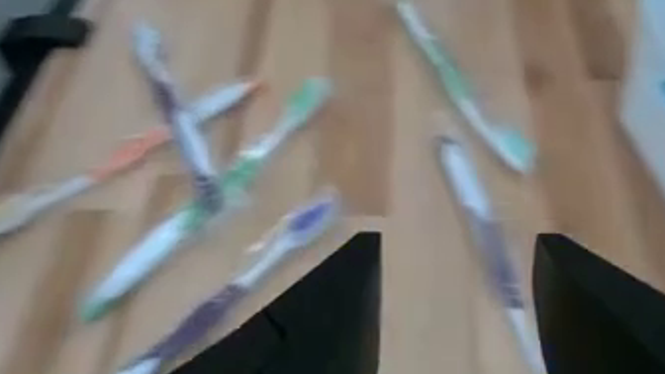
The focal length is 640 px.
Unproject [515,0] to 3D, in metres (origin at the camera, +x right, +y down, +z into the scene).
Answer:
(0.140, -0.141, 0.471)

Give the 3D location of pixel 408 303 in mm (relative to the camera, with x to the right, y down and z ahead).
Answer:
(38, 57, 319)

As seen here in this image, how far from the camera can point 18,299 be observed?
1.091 ft

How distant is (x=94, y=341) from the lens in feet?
1.038

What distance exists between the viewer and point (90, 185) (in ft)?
1.235

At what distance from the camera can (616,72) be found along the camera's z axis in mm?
417

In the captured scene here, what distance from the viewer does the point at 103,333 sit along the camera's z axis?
12.56 inches

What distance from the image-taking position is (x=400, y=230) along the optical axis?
346 mm

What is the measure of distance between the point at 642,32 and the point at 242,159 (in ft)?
0.783

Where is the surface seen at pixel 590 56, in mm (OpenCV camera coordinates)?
(180, -91, 428)

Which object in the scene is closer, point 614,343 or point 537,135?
point 614,343

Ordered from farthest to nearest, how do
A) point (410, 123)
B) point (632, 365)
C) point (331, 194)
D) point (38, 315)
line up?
point (410, 123)
point (331, 194)
point (38, 315)
point (632, 365)

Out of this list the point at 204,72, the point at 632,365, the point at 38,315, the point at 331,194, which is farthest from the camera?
the point at 204,72

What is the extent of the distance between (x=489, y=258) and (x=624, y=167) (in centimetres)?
10.8

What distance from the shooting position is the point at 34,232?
0.358 meters

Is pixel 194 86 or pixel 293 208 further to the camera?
pixel 194 86

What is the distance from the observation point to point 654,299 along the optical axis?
77 millimetres

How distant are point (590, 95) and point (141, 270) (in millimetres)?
290

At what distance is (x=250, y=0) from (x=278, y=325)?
0.440 m

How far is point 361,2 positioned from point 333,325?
0.431 meters

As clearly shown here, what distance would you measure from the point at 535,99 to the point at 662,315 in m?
0.352

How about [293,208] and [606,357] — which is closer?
[606,357]

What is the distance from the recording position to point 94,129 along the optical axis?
40.5 cm
